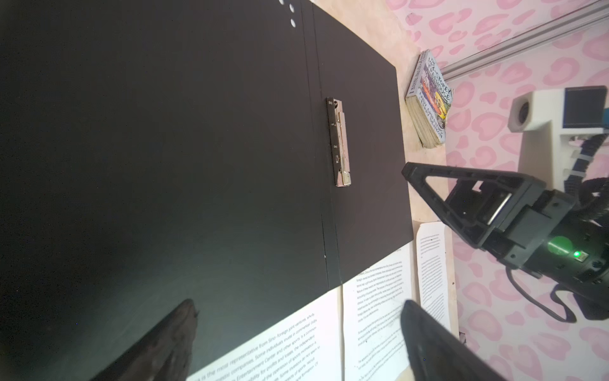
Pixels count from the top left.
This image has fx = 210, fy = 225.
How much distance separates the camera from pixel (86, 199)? 10.9 centimeters
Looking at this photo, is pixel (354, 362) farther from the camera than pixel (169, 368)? yes
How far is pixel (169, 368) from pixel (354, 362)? 24.3 centimeters
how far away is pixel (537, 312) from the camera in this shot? 52.0 centimeters
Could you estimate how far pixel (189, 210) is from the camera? 14.1 centimeters
